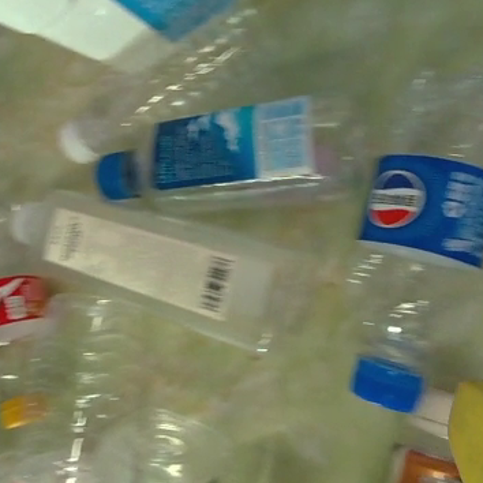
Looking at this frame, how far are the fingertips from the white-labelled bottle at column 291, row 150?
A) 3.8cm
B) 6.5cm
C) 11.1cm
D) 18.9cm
D) 18.9cm
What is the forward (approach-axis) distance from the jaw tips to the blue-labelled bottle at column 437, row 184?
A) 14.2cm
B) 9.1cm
A) 14.2cm
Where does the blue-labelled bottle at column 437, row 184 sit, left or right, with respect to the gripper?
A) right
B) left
A) right
